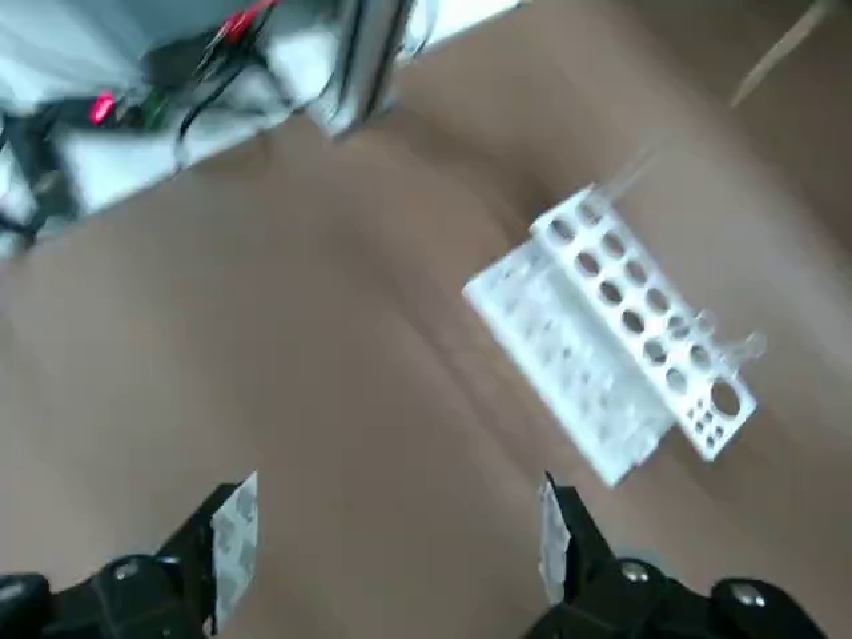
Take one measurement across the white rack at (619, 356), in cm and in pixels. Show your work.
Physical size ≈ 27.3 cm
Opposite edges: (528, 241), (720, 449)
Size in pixels = √((720 − 528)² + (449 − 241)²) = 283 px
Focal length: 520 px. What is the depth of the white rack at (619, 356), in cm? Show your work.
Distance = focal length × physical size / size in pixels = 520 × 27.3 / 283 = 50.2 cm
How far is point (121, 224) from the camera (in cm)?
40.5
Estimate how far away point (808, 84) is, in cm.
74.2
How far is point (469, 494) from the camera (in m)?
0.42
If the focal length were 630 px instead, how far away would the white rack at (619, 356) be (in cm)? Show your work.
Distance = focal length × physical size / size in pixels = 630 × 27.3 / 283 = 60.8 cm
